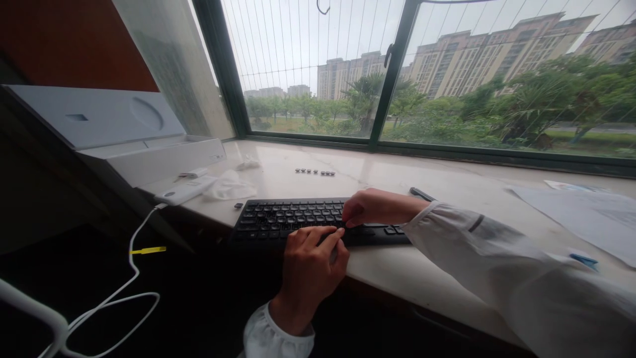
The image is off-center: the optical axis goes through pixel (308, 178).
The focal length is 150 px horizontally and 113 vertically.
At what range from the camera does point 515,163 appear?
0.631 m

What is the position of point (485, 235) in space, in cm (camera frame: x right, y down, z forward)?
(18.5, 7.9, 16.1)

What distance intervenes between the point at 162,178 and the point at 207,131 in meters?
1.662

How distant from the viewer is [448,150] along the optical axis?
0.698 metres

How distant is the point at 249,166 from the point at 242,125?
68.5cm

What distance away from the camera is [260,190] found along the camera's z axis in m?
0.454

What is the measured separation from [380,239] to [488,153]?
0.770 m

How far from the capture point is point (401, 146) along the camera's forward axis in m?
0.772

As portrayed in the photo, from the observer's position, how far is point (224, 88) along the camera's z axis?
0.941 metres

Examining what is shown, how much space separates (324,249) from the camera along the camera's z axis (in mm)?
219

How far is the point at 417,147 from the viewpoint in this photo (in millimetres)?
760

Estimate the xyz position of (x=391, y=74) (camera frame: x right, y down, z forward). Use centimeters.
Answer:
(32.0, -53.2, 59.9)

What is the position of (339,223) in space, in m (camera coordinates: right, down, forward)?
(0.058, 0.115, 0.299)

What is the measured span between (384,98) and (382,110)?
5.3 centimetres

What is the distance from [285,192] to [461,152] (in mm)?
803

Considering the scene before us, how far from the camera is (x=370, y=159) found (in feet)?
2.353

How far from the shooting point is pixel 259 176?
1.811 ft

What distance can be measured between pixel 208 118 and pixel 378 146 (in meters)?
1.915
